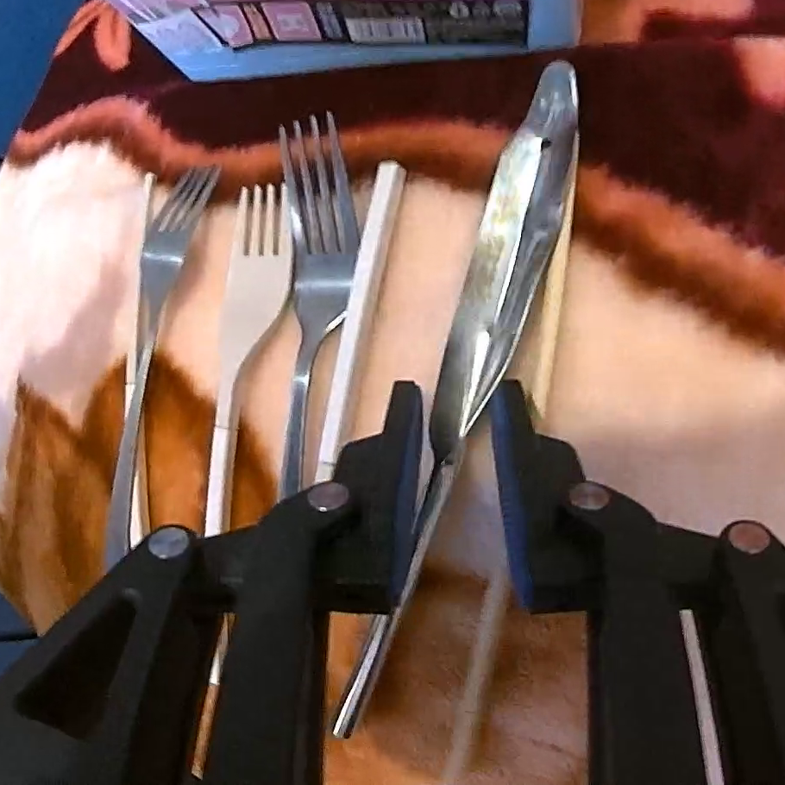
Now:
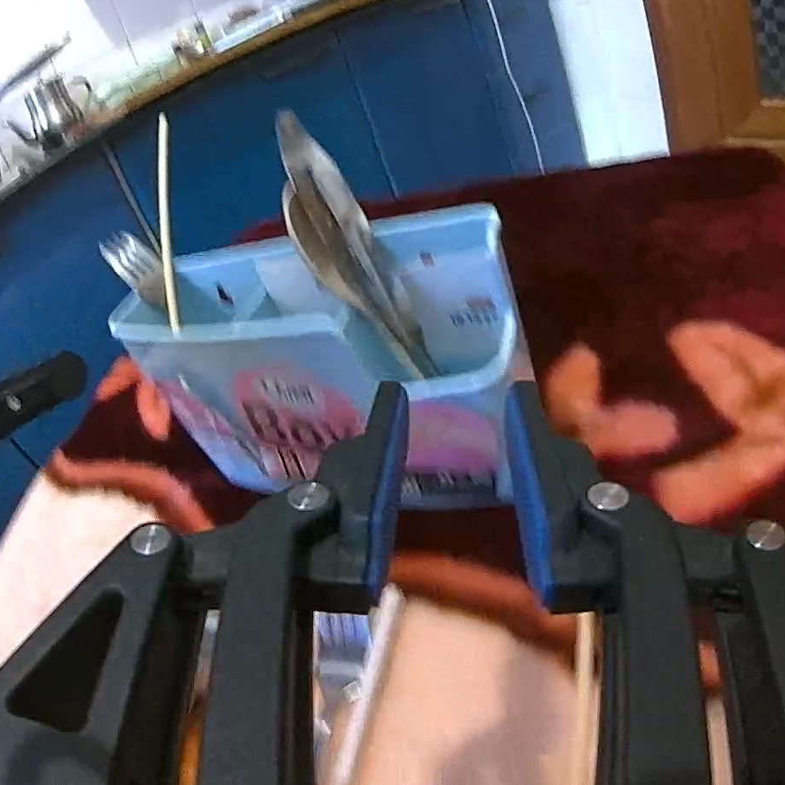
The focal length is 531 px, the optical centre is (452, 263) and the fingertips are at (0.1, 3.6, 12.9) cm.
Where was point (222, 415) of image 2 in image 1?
out of view
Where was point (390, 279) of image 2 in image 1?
out of view
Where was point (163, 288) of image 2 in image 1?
out of view
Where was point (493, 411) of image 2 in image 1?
out of view
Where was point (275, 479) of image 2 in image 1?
[242, 52]
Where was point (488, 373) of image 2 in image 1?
out of view
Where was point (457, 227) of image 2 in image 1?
out of view
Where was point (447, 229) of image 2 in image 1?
out of view
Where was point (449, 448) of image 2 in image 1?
out of view
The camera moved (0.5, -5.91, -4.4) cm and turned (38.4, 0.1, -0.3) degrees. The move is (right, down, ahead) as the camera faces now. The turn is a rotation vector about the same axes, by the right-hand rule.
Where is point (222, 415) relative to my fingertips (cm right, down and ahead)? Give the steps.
Match in image 1: out of view, so can't triangulate
Estimated depth: about 22.1 cm
Right of the camera: about -10.6 cm
Down from the camera: about 7.0 cm
Offset = (right, down, depth) - fingertips = (-10.6, 7.0, 22.1) - (0.1, 3.6, 12.9) = (-10.7, 3.4, 9.2) cm
Between the fingers? no
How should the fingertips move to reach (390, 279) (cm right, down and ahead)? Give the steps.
Match in image 1: out of view, so can't triangulate
Estimated depth: about 22.8 cm
Right of the camera = (x - centre x) * depth / focal length = (390 - 452) * 22.8 / 531 = -2.7 cm
Down from the camera = (y - centre y) * depth / focal length = (279 - 263) * 22.8 / 531 = 0.7 cm
Offset = (right, down, depth) - fingertips = (-2.7, 0.7, 22.8) - (0.1, 3.6, 12.9) = (-2.8, -2.9, 9.9) cm
Between the fingers? no
